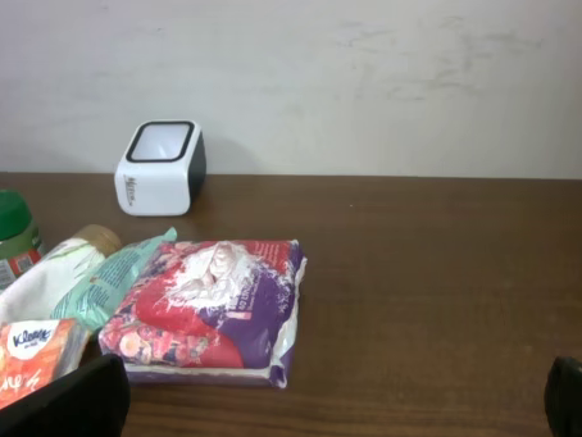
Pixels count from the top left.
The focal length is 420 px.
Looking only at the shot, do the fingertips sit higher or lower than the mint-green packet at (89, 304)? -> In the shot, the fingertips appear lower than the mint-green packet at (89, 304).
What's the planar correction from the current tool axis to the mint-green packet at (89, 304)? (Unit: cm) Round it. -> Move the gripper 18 cm to the left and 11 cm down.
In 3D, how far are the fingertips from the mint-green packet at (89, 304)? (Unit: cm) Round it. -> Roughly 27 cm.
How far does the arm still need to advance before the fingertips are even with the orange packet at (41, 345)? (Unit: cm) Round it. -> It's 14 cm.
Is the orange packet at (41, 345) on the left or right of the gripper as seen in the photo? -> Left, that's it.
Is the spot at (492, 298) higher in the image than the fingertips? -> Yes.
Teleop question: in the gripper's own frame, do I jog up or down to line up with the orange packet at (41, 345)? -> For pointing at the orange packet at (41, 345), the required vertical shift in the tool frame is down.
